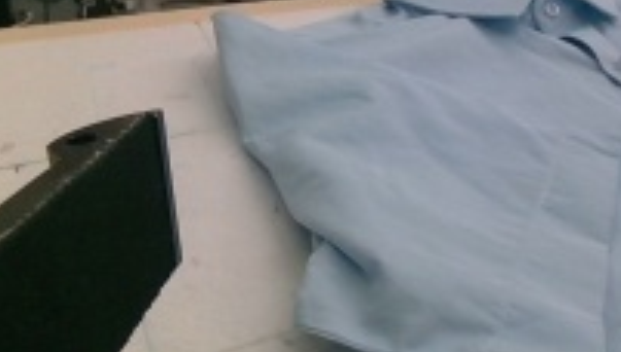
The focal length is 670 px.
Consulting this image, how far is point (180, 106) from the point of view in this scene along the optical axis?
1.091ft

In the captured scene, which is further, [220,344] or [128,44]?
[128,44]

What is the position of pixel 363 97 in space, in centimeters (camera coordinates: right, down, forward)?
(2.3, -3.4, 29.1)

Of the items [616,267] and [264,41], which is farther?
[264,41]

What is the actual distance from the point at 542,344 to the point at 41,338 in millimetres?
136

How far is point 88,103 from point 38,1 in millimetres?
1443

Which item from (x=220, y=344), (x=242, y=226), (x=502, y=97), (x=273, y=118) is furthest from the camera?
(x=502, y=97)

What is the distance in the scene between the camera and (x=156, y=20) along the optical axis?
0.47 metres

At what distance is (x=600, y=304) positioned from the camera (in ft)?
0.66

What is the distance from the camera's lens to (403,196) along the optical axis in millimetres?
233

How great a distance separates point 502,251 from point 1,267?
0.18m

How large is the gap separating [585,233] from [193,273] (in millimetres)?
138

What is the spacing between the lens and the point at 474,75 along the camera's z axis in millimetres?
345

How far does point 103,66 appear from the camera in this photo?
1.215ft

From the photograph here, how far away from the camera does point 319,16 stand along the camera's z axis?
0.43 m

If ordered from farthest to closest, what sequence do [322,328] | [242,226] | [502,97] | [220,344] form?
[502,97], [242,226], [220,344], [322,328]

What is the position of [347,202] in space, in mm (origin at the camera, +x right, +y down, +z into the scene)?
(13, 8, 221)

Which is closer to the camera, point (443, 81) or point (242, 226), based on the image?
point (242, 226)

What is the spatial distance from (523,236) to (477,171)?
41 millimetres

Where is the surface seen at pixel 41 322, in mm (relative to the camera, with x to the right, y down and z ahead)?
(-25, 14, 72)

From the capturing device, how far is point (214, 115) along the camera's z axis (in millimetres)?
324

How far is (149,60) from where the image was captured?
0.38m

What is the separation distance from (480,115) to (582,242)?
8.5 cm
